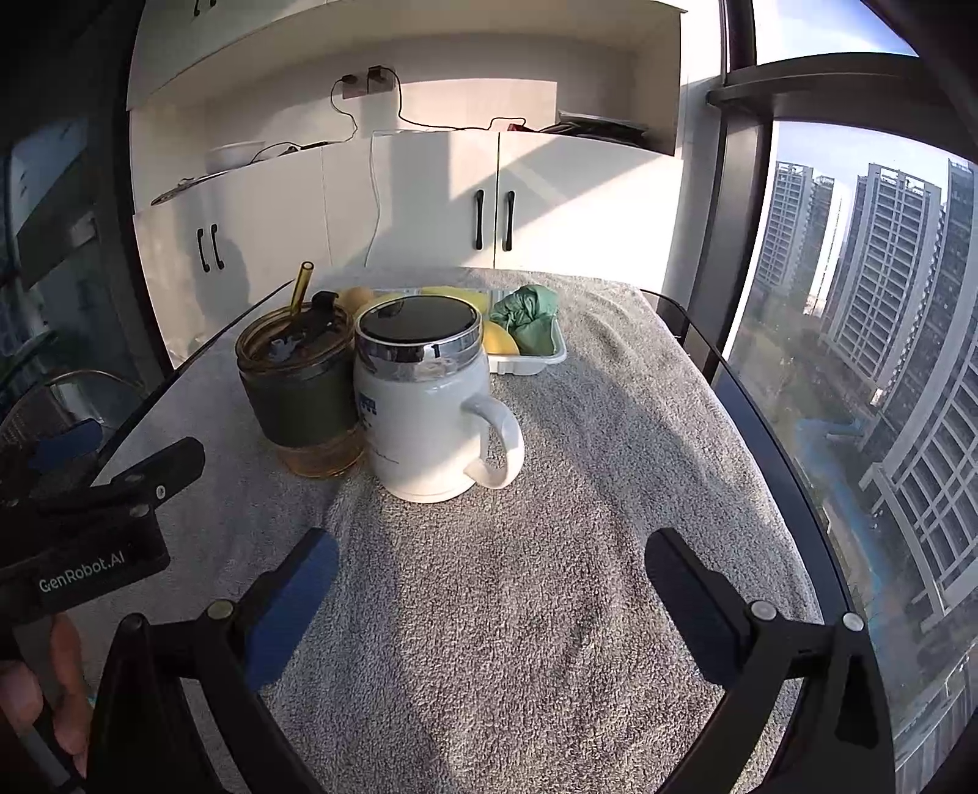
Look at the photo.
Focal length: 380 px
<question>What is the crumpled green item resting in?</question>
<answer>Tray</answer>
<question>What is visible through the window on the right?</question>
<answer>Tall high-rise buildings are visible through the window.</answer>
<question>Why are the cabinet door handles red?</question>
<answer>The cabinet door handles are black, not red.</answer>
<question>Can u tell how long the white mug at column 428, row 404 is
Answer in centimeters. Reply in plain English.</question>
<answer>I'd say 13.7 centimetres.</answer>
